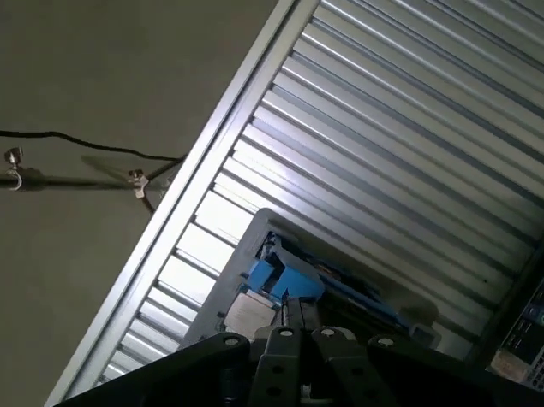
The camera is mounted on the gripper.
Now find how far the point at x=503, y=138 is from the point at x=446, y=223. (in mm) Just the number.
106

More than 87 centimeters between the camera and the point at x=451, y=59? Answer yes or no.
no

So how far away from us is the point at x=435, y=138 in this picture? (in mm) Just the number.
349

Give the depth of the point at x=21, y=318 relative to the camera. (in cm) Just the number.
113.0

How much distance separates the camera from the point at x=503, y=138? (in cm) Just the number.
34.8

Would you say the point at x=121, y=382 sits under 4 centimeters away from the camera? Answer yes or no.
no

